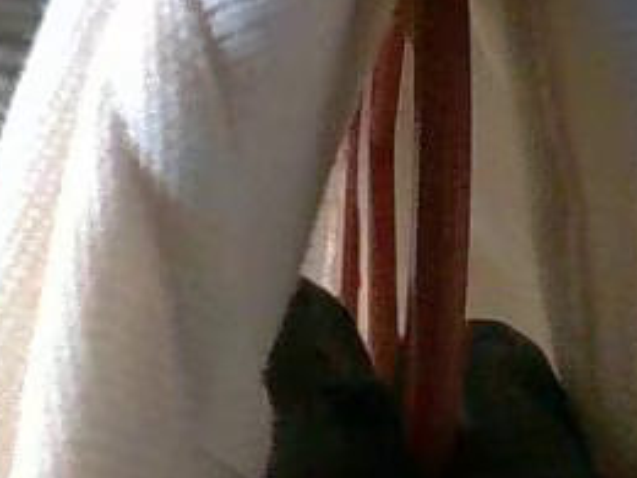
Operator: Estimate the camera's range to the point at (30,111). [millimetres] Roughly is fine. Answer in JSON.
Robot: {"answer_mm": 66}
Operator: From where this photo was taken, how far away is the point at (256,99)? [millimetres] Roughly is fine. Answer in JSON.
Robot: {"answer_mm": 61}
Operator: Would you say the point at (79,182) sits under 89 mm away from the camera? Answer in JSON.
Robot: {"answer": true}
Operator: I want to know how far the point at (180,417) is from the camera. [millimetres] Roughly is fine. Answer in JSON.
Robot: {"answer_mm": 60}
